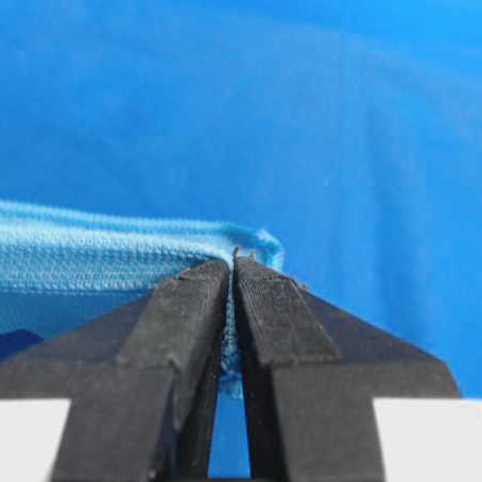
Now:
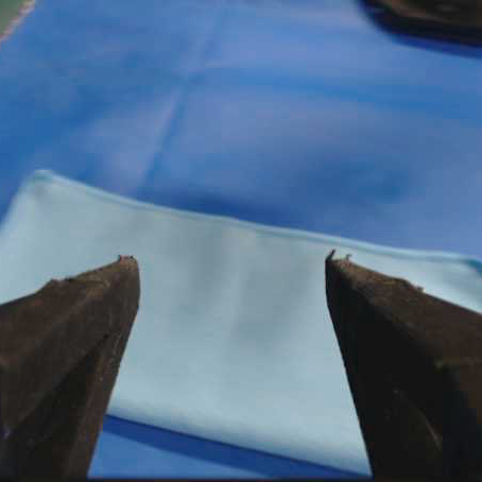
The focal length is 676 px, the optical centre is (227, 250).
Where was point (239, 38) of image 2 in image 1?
out of view
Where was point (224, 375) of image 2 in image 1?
out of view
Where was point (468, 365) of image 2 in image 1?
on the gripper
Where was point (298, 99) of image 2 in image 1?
out of view
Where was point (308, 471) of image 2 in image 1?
out of view
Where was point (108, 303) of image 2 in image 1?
on the gripper
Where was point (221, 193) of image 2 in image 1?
out of view
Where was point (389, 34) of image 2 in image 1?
out of view
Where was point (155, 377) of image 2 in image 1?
out of view
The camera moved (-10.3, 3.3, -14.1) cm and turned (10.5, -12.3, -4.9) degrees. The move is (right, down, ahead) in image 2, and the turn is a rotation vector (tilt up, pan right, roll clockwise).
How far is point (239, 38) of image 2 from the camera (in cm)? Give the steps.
Same point in image 1: out of view, so can't triangulate
Depth ≈ 58.3 cm
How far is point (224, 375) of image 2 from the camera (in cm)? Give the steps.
Same point in image 1: out of view, so can't triangulate
Depth ≈ 34.6 cm
